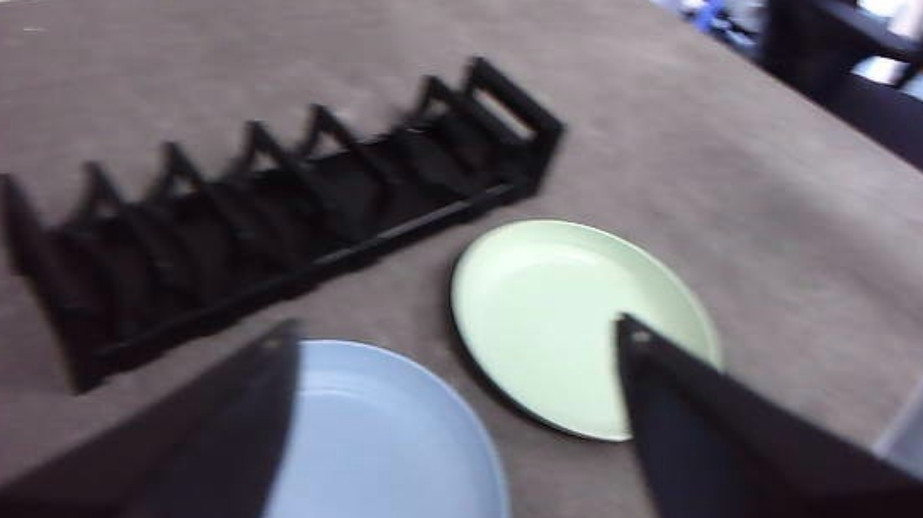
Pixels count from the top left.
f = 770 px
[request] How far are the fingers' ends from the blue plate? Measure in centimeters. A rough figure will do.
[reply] 36 cm
